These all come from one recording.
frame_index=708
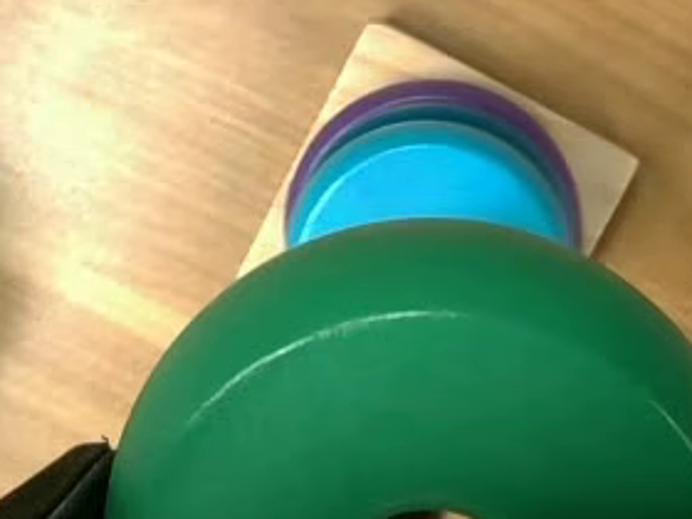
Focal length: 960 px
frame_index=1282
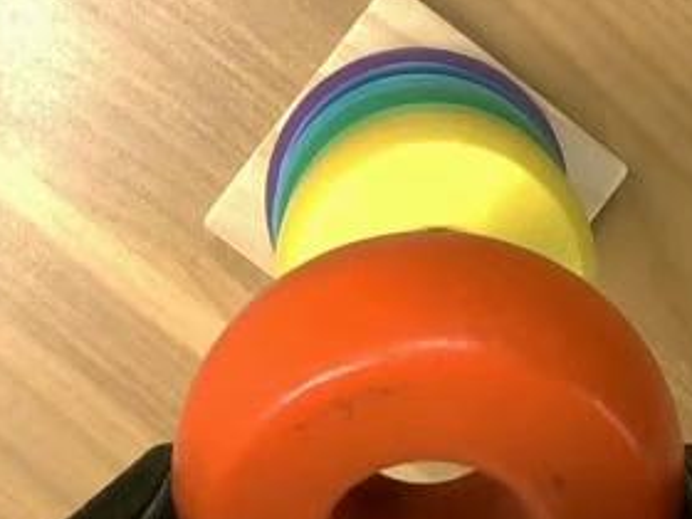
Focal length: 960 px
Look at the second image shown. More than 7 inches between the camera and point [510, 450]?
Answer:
no
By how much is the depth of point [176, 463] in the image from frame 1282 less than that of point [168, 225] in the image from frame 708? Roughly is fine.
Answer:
8 inches
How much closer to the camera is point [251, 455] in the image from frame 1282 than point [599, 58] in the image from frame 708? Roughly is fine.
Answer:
7 inches
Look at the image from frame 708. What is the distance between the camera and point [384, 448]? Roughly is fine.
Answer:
around 3 inches
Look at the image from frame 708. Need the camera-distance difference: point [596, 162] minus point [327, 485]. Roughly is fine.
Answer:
around 7 inches
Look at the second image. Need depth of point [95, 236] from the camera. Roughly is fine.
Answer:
around 11 inches
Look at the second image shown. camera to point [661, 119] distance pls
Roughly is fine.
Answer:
around 11 inches
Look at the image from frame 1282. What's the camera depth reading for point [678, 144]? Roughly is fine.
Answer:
around 11 inches
